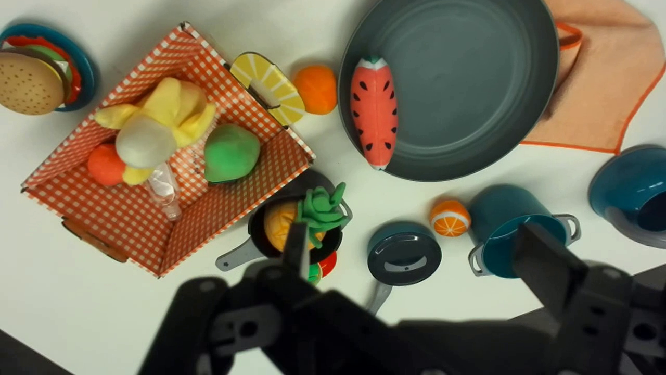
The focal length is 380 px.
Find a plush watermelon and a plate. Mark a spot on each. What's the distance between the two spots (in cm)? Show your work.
Plush watermelon: at (376, 111), depth ≈ 42.7 cm
Plate: at (463, 68), depth ≈ 45.7 cm
Gap in the image plane ≈ 12.2 cm
Depth gap = 45.7 − 42.7 = 3.0 cm
Straight-line distance = √(gap in the image plane² + depth gap²) = √(12.2² + 3.0²) = 12.6 cm
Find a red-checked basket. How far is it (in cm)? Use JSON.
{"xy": [229, 202], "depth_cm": 46.7}
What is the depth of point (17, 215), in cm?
53.4
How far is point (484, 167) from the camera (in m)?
0.50
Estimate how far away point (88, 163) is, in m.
0.47
